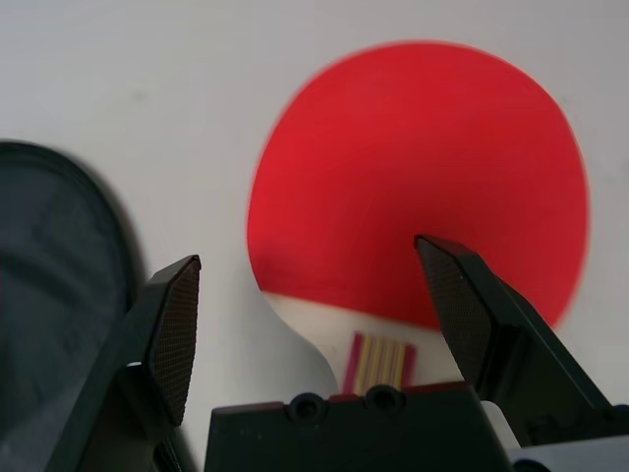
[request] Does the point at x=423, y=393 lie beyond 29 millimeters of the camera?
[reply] yes
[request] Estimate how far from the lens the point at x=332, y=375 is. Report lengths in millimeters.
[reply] ~195 millimeters
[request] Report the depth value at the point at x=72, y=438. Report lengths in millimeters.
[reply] ~66 millimeters
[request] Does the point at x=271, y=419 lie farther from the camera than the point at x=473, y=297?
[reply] no
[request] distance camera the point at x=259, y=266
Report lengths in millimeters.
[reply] ~202 millimeters
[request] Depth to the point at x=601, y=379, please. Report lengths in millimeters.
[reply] ~174 millimeters
